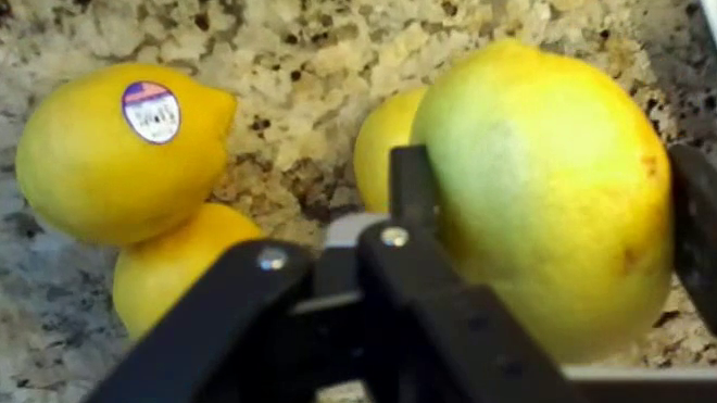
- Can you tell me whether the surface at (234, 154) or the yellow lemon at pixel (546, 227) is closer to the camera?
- The yellow lemon at pixel (546, 227)
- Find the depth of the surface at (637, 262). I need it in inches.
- 6.0 inches
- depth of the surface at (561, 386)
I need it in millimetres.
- 84 millimetres
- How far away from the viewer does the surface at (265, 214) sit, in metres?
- 0.331 metres
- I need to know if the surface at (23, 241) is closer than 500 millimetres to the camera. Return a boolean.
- True
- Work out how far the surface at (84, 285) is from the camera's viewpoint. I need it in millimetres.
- 322 millimetres
